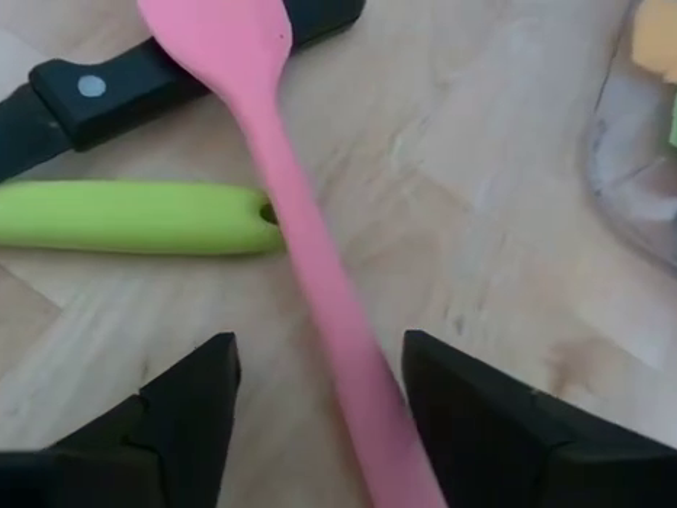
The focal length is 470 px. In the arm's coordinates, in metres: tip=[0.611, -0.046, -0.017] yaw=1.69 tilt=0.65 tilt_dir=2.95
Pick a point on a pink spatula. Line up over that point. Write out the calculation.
Pink spatula: at (295, 218)
Going straight down, the gripper lands at: (313, 347)
Gap right in the picture ≈ -0.012 m
Gap up in the picture ≈ 0.021 m
Picture right, in the arm's axes = (cos(yaw), sin(yaw)) = (cos(1.69), sin(1.69)) = (-0.119, 0.993)
Picture up, in the arm's axes = (-sin(yaw), cos(yaw)) = (-0.993, -0.119)
Move = gap right * picture right + gap up * picture up = -0.012 * (-0.119, 0.993) + 0.021 * (-0.993, -0.119) = (-0.019, -0.014) m
Goal = tip + move = (0.611, -0.046) + (-0.019, -0.014) = (0.592, -0.060) m
Length of the move = sqrt((-0.019)^2 + (-0.014)^2) = 0.024 m
Already lined up (within 0.02 m)? 0.024 >= 0.02, so no
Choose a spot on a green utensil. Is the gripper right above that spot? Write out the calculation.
Green utensil: at (93, 218)
Going straight down, the gripper lands at: (313, 347)
Gap right in the picture ≈ -0.046 m
Gap up in the picture ≈ 0.018 m
Picture right, in the arm's axes = (cos(yaw), sin(yaw)) = (cos(1.69), sin(1.69)) = (-0.119, 0.993)
Picture up, in the arm's axes = (-sin(yaw), cos(yaw)) = (-0.993, -0.119)
Move = gap right * picture right + gap up * picture up = -0.046 * (-0.119, 0.993) + 0.018 * (-0.993, -0.119) = (-0.012, -0.048) m
Goal = tip + move = (0.611, -0.046) + (-0.012, -0.048) = (0.599, -0.094) m
Length of the move = sqrt((-0.012)^2 + (-0.048)^2) = 0.049 m
Lined up (within 0.02 m)? 0.049 >= 0.02, so no
